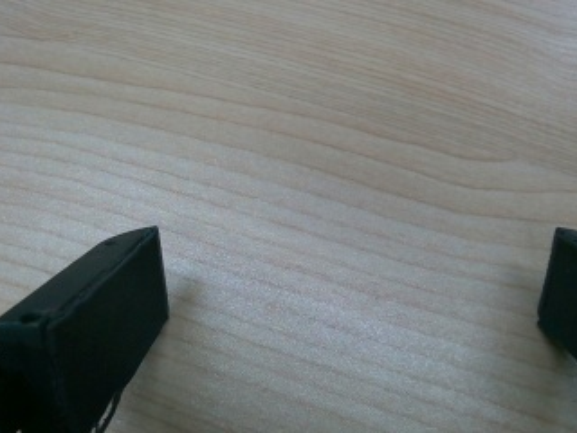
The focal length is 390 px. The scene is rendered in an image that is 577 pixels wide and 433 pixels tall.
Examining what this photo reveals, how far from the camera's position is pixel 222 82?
13.4 centimetres

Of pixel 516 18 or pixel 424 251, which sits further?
pixel 516 18

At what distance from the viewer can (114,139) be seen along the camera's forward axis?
0.126 m

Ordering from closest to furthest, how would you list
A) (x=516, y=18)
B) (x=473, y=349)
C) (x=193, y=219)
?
(x=473, y=349), (x=193, y=219), (x=516, y=18)

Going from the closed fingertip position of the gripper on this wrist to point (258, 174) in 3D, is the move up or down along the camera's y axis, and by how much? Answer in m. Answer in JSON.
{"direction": "up", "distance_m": 0.019}

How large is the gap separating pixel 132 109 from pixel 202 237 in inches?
2.12

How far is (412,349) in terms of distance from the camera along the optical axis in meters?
0.092

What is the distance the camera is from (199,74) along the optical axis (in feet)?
0.447

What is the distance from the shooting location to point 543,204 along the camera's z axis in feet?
0.347

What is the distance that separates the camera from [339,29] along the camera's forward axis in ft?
0.467

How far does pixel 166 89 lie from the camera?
0.439 feet

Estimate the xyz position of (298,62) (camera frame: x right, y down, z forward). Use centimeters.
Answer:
(0.4, -5.4, 13.6)

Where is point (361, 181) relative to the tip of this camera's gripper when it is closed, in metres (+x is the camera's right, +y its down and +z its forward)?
(0.004, -0.017, 0.002)

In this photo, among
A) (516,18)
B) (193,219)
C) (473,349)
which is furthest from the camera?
(516,18)

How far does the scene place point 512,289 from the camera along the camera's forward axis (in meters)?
0.096

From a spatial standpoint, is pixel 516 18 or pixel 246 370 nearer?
pixel 246 370

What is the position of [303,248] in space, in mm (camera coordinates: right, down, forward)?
(4, 8, 105)

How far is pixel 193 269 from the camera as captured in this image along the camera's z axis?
0.344ft

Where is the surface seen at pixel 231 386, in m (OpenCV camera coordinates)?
(-0.013, 0.039, 0.091)

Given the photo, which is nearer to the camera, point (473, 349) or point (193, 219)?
point (473, 349)

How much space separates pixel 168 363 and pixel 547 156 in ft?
0.395

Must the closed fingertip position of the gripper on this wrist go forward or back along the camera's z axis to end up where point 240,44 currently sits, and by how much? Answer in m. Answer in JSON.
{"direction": "forward", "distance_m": 0.030}

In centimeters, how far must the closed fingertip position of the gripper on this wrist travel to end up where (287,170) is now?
2.7

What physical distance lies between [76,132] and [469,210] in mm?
122

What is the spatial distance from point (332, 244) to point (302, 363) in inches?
1.23

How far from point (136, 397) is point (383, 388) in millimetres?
57
